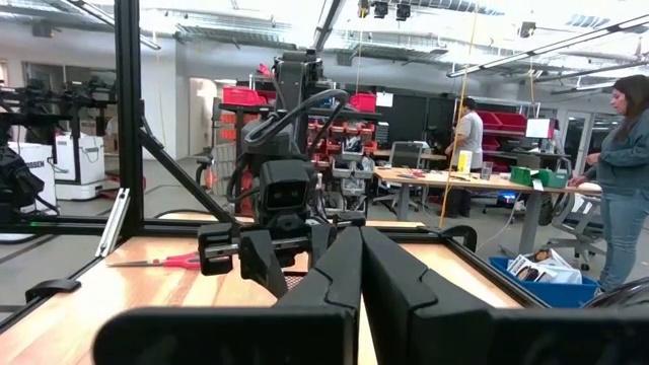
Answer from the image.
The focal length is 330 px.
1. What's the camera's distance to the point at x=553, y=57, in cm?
The camera is 497.3 centimeters from the point at x=553, y=57.
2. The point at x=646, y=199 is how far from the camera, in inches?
81.2 inches.
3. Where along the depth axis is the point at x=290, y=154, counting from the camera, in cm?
I'd say 39.7 centimeters.
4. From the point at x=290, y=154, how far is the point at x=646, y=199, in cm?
That's roughly 266.9 centimeters.
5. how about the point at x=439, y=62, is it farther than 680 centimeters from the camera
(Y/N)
N
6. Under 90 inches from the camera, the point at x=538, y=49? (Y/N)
N
